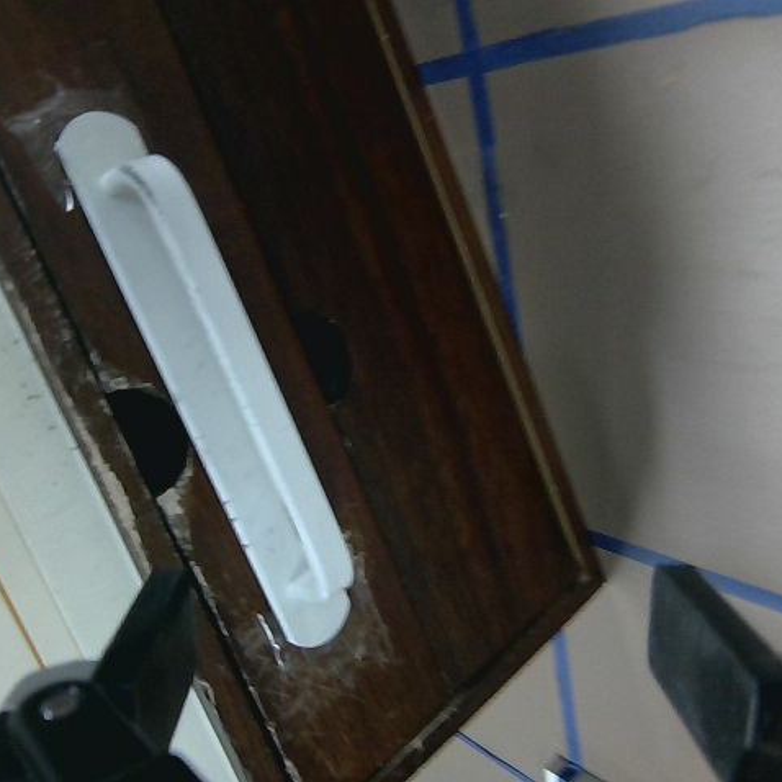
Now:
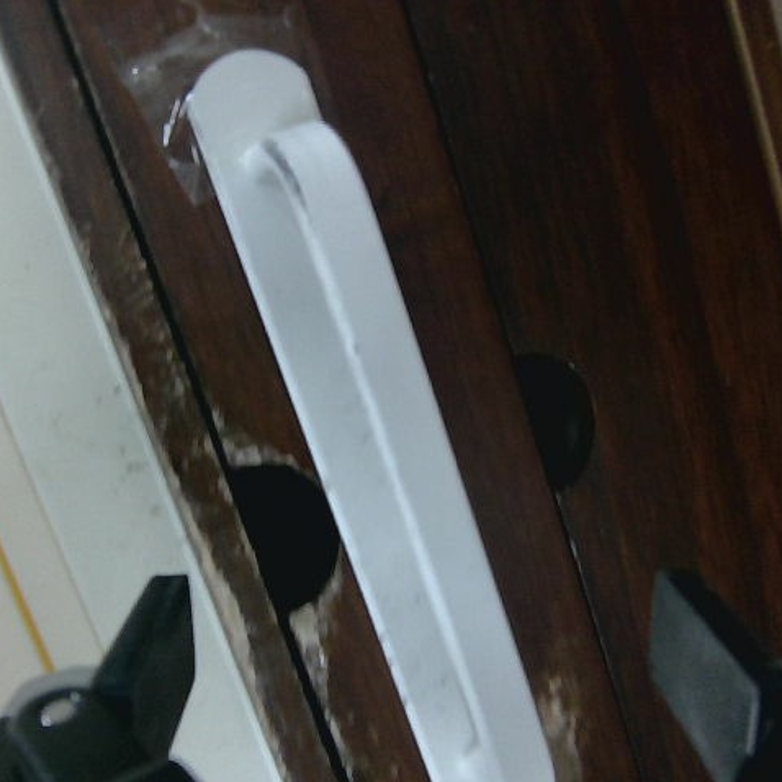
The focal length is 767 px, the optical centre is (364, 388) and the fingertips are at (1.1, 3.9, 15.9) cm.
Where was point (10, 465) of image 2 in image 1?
out of view
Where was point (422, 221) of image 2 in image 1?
[222, 225]
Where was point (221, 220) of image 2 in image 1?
[85, 221]
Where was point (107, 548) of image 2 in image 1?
[18, 456]
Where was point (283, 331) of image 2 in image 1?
[137, 294]
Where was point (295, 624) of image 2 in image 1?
[162, 500]
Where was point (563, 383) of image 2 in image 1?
[326, 332]
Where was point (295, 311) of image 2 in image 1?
[143, 281]
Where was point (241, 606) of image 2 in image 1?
[125, 488]
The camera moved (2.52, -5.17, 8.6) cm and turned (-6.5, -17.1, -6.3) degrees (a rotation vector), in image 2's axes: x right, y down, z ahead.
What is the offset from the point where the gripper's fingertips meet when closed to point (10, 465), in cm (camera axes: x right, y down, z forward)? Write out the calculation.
Match in image 1: out of view, so can't triangulate
Estimated depth ≈ 16.8 cm
Right of the camera = (x − centre x) × depth / focal length = (10 − 364) × 16.8 / 767 = -7.8 cm
Down from the camera = (y − centre y) × depth / focal length = (465 − 388) × 16.8 / 767 = 1.7 cm
Offset = (right, down, depth) − fingertips = (-7.8, 1.7, 16.8) − (1.1, 3.9, 15.9) = (-8.9, -2.2, 0.9) cm
If I closed now, would that point be between the fingertips? no
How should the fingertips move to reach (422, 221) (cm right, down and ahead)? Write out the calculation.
Match in image 1: (222, 225)
Lens distortion: small
Corrected for the turn = (222, 225) rotated by (6.5, 17.1, 6.3) degrees = (476, 130)
Shift in y = 130 − 221 = -91 px
Pixels from centre = 130 − 388 = -258 px
Depth = (focal length × move down − pixels from centre × move ahead) / shift = (767 × (-5.17) − (-258) × 8.6) / (-91) = (-3965.39 − (-2218.8)) / (-91) = -1746.59 / (-91) = 19.2 cm
Right of the camera = (x − centre x) × depth / focal length = (422 − 364) × 19.2 / 767 = 1.5 cm
Down from the camera = (y − centre y) × depth / focal length = (221 − 388) × 19.2 / 767 = -4.2 cm
Offset = (right, down, depth) − fingertips = (1.5, -4.2, 19.2) − (1.1, 3.9, 15.9) = (0.4, -8.1, 3.3) cm
If I closed now, would that point be between the fingertips? no
